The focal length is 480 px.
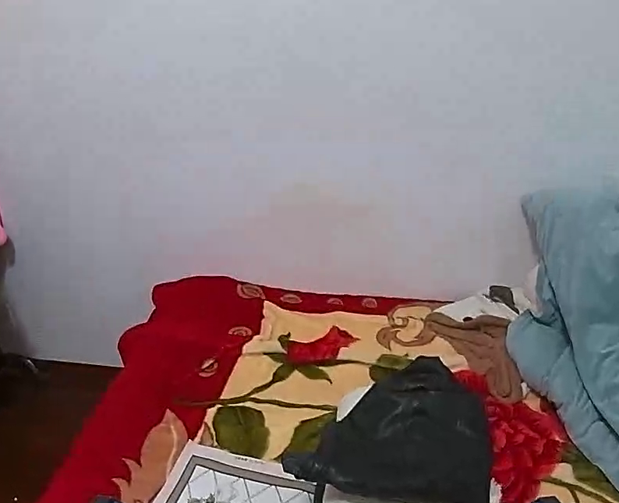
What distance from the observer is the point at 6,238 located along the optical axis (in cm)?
163.6

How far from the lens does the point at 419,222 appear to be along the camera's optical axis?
1390mm

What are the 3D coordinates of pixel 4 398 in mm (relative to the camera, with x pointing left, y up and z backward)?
(1360, -570, -1731)

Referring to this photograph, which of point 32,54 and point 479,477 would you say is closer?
point 479,477

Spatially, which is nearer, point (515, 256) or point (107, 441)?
point (107, 441)

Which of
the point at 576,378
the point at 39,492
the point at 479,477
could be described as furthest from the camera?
the point at 39,492

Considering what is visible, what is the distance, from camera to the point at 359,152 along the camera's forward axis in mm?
1335

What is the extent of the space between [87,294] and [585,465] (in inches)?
68.73

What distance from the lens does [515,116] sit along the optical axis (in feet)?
3.917

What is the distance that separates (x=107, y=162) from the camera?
1.472 meters

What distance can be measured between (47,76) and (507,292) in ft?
5.289

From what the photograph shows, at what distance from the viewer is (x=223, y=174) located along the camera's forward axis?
4.709 feet

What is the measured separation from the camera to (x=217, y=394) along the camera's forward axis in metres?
1.107

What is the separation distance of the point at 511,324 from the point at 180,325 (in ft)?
3.050

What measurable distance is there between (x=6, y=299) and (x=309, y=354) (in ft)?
4.866

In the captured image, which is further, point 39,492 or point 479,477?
point 39,492

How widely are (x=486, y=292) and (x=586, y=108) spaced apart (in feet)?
2.111

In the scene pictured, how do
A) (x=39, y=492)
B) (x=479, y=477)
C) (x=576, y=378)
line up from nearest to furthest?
(x=479, y=477) < (x=576, y=378) < (x=39, y=492)

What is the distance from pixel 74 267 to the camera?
168.7 centimetres

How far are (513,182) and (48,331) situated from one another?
189.1 centimetres

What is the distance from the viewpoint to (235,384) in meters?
1.140

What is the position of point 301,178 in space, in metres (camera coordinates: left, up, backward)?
(0.024, 0.214, -1.400)

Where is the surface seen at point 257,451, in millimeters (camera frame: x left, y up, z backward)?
(111, -414, -934)
